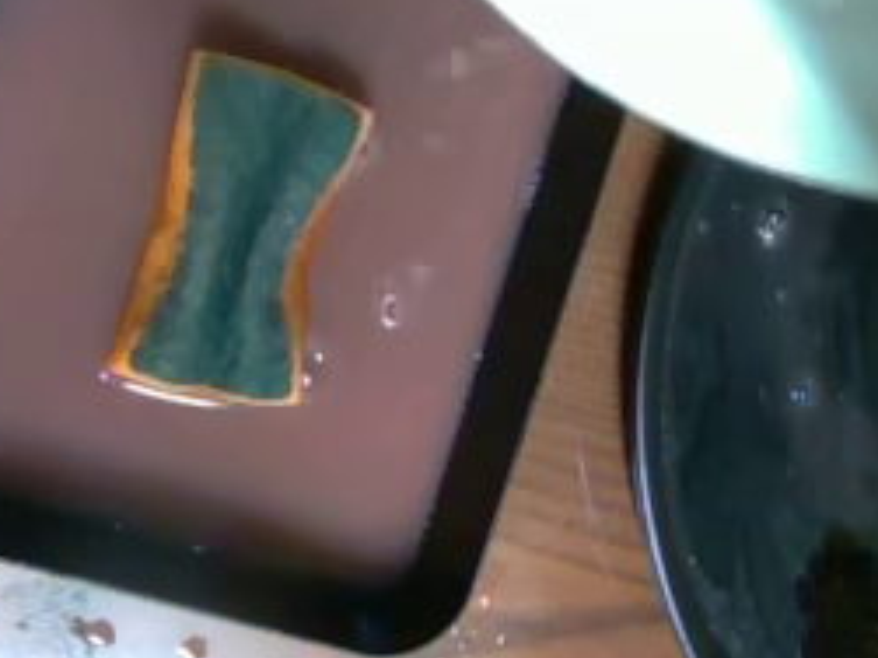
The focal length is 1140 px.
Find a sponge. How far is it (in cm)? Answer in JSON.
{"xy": [264, 148], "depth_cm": 32.0}
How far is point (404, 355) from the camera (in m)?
0.35
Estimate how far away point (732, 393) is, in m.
0.37
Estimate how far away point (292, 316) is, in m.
0.33
